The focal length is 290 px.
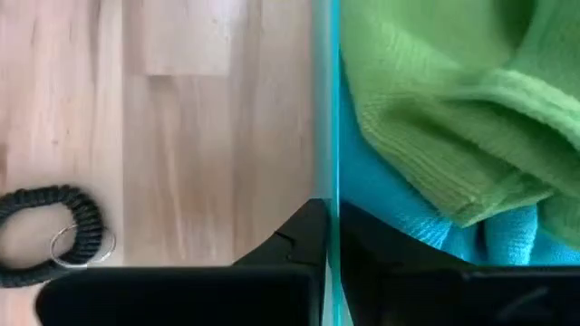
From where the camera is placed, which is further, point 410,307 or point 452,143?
point 452,143

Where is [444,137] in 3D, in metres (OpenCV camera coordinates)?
(0.057, -0.010, 0.109)

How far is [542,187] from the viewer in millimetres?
103

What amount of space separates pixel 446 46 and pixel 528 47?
0.031 m

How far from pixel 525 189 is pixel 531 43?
5.7 centimetres

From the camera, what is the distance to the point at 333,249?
0.090 meters

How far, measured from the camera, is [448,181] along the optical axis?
4.06 inches

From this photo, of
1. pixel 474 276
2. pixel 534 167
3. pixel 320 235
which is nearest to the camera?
pixel 474 276

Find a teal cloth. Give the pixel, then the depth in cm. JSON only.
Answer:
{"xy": [399, 208], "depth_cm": 10.9}

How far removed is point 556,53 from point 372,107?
0.073 meters

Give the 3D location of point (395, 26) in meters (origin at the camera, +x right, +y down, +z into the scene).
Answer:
(0.041, -0.054, 0.115)

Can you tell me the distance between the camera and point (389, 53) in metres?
0.113

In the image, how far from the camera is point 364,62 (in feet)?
0.373

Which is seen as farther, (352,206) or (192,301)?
(352,206)

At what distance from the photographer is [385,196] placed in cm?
11.0

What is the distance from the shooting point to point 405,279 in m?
0.047

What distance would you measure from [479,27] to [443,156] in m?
0.057

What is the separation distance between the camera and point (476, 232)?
111 mm
